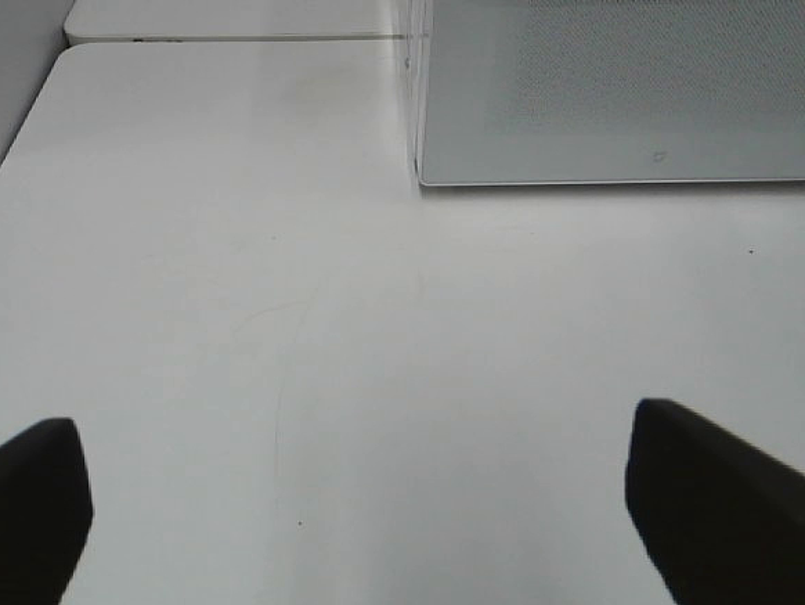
Prompt: the depth at the microwave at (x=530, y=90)? Round it.
Response: around 46 centimeters

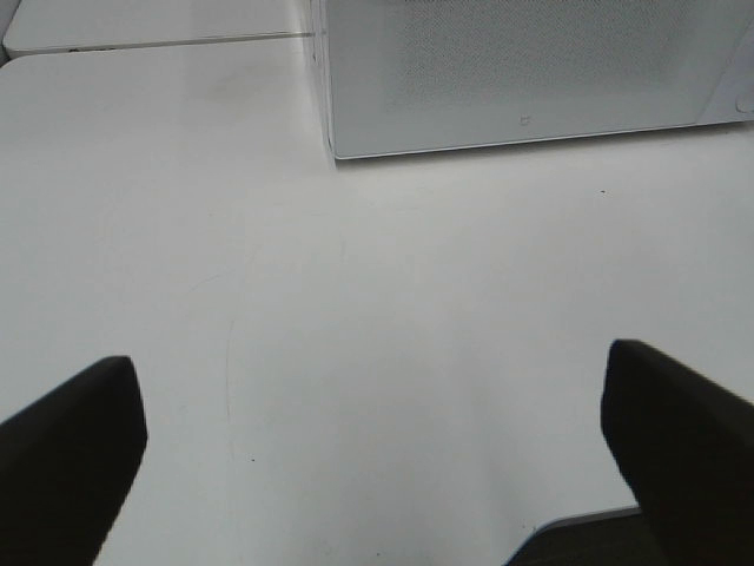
Prompt: the depth at the microwave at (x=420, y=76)? Round it.
Response: around 47 centimeters

